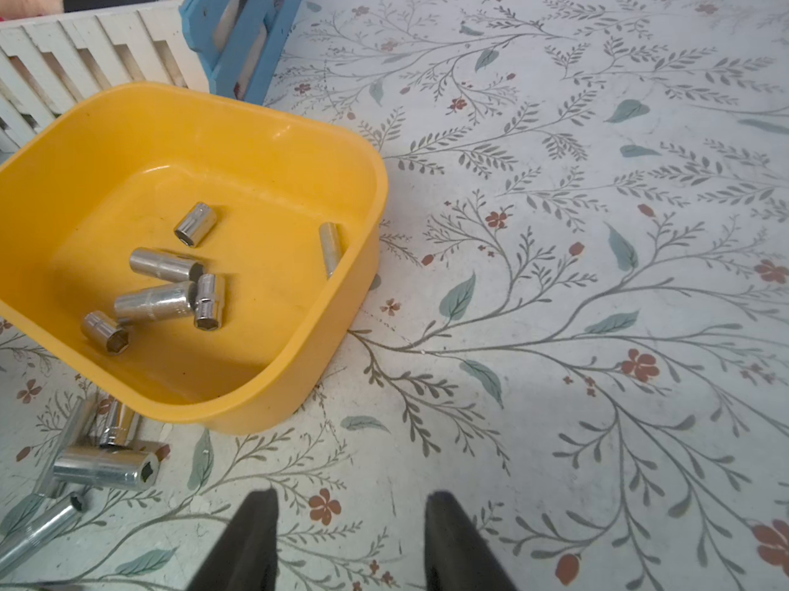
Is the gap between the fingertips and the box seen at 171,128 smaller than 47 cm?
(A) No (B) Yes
(B)
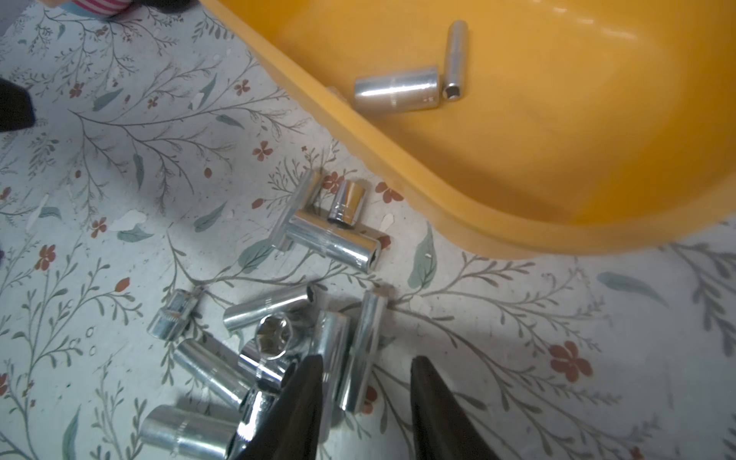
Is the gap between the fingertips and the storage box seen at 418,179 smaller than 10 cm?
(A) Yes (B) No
(A)
